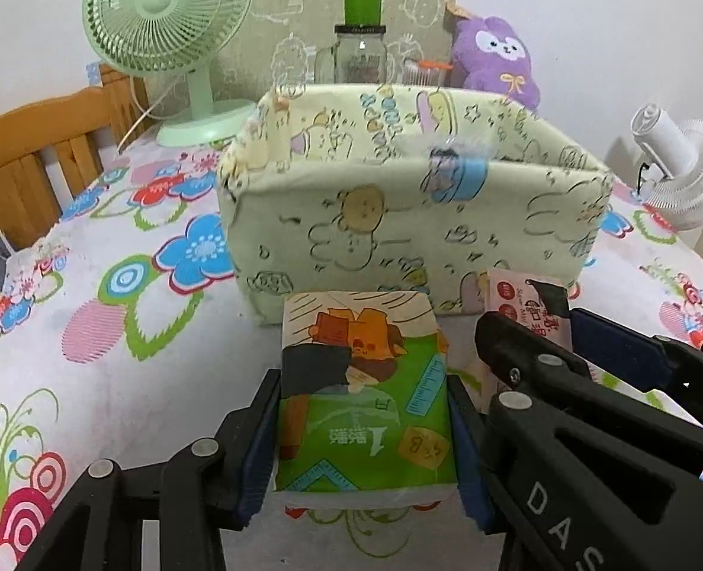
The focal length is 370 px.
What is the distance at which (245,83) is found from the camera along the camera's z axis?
556 millimetres

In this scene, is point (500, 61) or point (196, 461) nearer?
point (196, 461)

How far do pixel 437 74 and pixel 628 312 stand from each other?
17.97 inches

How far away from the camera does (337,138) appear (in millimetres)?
273

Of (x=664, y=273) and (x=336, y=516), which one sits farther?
(x=664, y=273)

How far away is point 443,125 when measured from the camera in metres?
0.268

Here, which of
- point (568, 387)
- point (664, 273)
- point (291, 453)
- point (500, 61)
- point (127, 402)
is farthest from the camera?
point (500, 61)

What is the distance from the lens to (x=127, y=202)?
13.00 inches

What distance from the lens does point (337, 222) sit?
0.155 m

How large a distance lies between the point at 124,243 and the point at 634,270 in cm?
44.4

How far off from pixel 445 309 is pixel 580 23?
0.735 metres

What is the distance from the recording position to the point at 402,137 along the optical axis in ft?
0.899

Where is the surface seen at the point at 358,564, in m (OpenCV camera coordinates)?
(0.002, 0.111, 0.114)

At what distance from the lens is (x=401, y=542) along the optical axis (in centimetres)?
12.1

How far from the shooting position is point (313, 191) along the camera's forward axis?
0.142 m

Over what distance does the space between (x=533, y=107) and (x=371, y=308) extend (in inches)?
21.38

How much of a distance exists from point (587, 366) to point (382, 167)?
10.3cm

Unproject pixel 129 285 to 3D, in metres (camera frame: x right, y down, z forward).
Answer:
(-0.165, 0.000, 0.236)

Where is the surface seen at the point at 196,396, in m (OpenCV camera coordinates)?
(-0.081, 0.058, 0.173)

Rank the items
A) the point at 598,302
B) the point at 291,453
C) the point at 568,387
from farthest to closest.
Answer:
1. the point at 598,302
2. the point at 291,453
3. the point at 568,387

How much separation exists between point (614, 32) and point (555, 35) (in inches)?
6.76

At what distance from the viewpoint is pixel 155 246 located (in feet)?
0.883

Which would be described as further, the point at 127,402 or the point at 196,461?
the point at 127,402
